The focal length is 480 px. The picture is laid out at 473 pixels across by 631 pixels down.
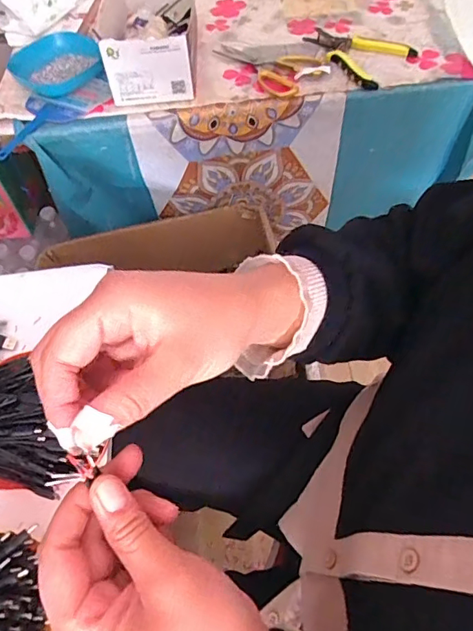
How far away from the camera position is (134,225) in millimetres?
866

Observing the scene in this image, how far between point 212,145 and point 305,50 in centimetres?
20.5

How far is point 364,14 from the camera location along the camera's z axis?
2.622ft

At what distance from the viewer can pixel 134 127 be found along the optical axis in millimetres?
693

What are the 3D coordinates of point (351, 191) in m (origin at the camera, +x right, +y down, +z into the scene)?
(0.201, -0.219, 0.846)

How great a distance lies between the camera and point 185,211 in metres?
0.856

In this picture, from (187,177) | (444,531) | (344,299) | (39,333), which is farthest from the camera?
(187,177)

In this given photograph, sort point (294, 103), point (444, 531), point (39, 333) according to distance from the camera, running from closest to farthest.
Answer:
point (444, 531)
point (39, 333)
point (294, 103)

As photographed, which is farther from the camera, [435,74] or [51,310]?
[435,74]

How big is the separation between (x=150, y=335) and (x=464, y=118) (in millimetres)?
699

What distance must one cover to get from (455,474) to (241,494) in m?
0.288

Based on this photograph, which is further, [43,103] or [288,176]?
[288,176]

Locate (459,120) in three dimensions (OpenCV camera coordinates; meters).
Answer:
(0.335, -0.294, 0.731)

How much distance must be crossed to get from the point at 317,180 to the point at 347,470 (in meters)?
0.586

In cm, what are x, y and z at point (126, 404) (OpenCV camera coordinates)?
(-5.1, 4.1, 21.7)

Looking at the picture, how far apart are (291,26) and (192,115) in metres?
0.259

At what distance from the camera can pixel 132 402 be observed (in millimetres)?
218

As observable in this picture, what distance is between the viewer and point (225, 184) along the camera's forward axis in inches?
32.05

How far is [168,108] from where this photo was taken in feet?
2.306

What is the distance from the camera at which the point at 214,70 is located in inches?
28.89

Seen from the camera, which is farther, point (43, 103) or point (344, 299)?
point (43, 103)

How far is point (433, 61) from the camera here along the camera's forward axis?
71.5 centimetres

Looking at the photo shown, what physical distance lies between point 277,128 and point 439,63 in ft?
0.825
